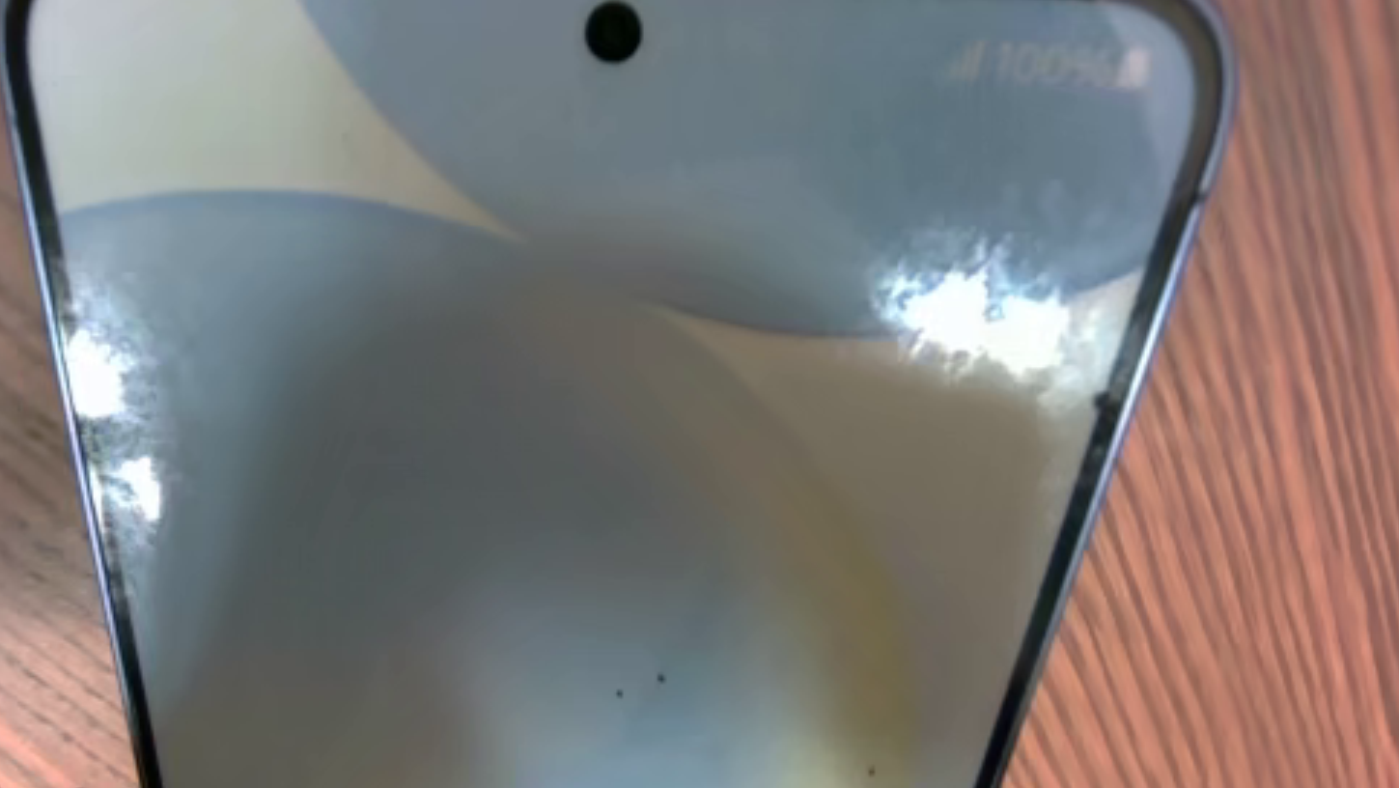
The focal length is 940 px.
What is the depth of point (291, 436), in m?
0.07
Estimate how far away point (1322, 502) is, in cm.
15.2
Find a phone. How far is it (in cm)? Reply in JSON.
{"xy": [603, 314], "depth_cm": 6.1}
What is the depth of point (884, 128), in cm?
5.6
